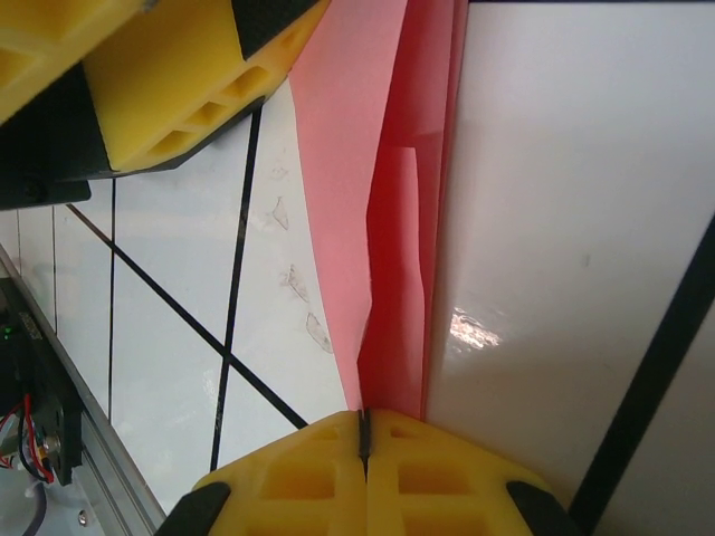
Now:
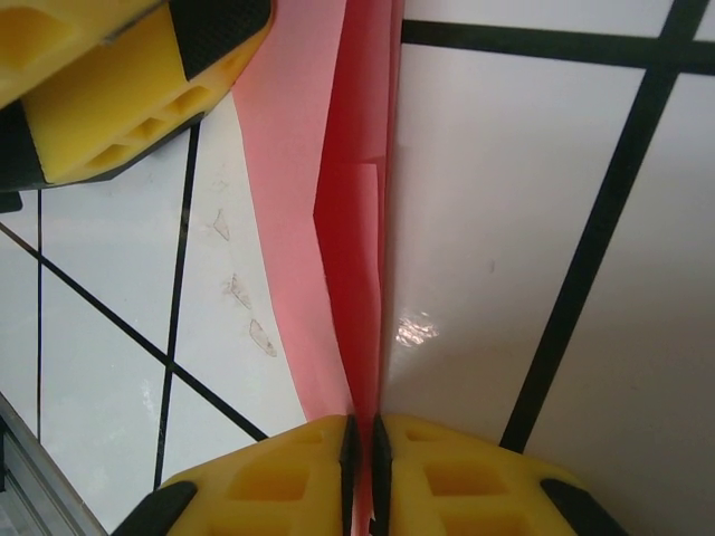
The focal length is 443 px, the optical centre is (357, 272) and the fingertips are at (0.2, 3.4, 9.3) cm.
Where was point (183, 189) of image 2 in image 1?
[244, 178]
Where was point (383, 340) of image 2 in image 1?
[432, 343]
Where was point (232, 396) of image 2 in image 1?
[286, 390]
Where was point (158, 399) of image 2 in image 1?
[216, 388]
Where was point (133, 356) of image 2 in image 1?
[196, 347]
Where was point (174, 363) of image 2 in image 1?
[231, 355]
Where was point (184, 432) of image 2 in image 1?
[239, 422]
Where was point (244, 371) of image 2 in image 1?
[298, 365]
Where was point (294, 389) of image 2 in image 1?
[341, 387]
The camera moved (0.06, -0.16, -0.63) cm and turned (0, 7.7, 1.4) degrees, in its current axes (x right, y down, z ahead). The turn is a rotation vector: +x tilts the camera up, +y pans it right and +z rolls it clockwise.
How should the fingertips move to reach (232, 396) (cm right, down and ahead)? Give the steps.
Same point in image 1: (286, 390)
Lens distortion: small
With the camera's turn undone = (286, 390) rotated by (0, -7.7, -1.4) degrees = (226, 396)
Shift in x = 226 - 232 = -6 px, too small to triangulate
Depth ~ 12.2 cm
Right of the camera = (x - centre x) * depth / focal length = (232 - 357) * 12.2 / 443 = -3.4 cm
Down from the camera = (y - centre y) * depth / focal length = (396 - 272) * 12.2 / 443 = 3.4 cm
Offset = (right, down, depth) - fingertips = (-3.4, 3.4, 12.2) - (0.2, 3.4, 9.3) = (-3.6, 0.0, 2.9) cm
Between the fingers? no
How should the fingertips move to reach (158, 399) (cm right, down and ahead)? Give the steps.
Same point in image 1: (216, 388)
Lens distortion: small
With the camera's turn undone = (216, 388) rotated by (0, -7.7, -1.4) degrees = (150, 399)
Shift in x = 150 - 158 = -8 px, too small to triangulate
Depth ~ 14.6 cm
Right of the camera = (x - centre x) * depth / focal length = (158 - 357) * 14.6 / 443 = -6.6 cm
Down from the camera = (y - centre y) * depth / focal length = (399 - 272) * 14.6 / 443 = 4.2 cm
Offset = (right, down, depth) - fingertips = (-6.6, 4.2, 14.6) - (0.2, 3.4, 9.3) = (-6.8, 0.8, 5.3) cm
Between the fingers? no
